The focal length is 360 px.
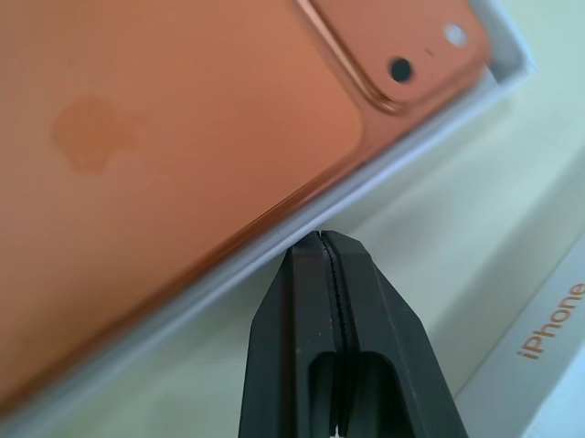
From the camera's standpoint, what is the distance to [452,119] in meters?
0.094

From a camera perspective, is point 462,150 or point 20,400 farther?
point 462,150

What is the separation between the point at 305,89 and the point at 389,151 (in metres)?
0.025

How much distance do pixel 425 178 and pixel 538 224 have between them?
0.041 m

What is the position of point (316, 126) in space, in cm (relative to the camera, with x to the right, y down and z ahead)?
(0.7, -2.1, 8.1)

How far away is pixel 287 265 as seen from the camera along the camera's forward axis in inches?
2.97

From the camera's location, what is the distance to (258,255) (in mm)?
82

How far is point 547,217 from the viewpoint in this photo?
113 mm

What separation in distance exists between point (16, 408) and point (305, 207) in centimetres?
7.5

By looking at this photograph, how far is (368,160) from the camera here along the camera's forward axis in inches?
3.33

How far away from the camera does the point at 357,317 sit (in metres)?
0.062

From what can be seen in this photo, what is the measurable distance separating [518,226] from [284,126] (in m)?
0.082

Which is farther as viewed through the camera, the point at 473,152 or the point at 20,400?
the point at 473,152

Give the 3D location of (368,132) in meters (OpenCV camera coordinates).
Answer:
(0.019, -0.020, 0.083)

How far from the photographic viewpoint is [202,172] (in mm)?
78

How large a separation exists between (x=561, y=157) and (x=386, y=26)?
0.076 metres

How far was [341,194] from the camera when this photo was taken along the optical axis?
87 mm

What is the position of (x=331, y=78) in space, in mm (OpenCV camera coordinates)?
(10, -32, 82)

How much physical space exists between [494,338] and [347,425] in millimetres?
63

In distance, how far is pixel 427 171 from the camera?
0.107 metres

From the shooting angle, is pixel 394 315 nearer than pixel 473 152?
Yes
